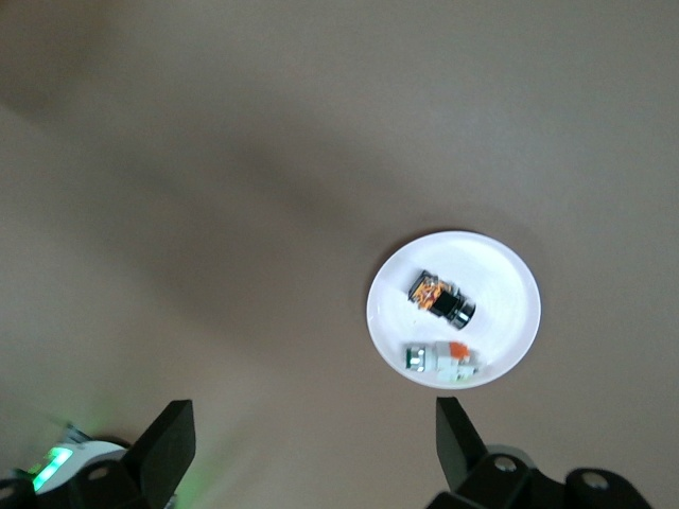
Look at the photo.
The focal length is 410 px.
Q1. Which one's nearer, the spot at pixel (x=185, y=321) or the orange switch at (x=442, y=298)?
A1. orange switch at (x=442, y=298)

Q2. What's the camera's distance to the small white plate at (x=504, y=279) in cm?
A2. 43.9

Q3. Looking at this photo, what's the depth of the spot at pixel (x=68, y=205) in cm?
A3. 49.7

Q4. How far does the spot at pixel (x=242, y=328) lie from the point of view of this shot in cm?
A4. 50.8

Q5. how far away is the spot at pixel (x=69, y=40) from the camera in this shot
Report lengths in cm.
A5. 44.1

Q6. Q: distance between the spot at pixel (x=128, y=380) and the orange switch at (x=442, y=298) in cm?
A6. 43.5

Q7. Checking: how far is the spot at pixel (x=128, y=380) from my camera right now in cm?
A7. 55.7

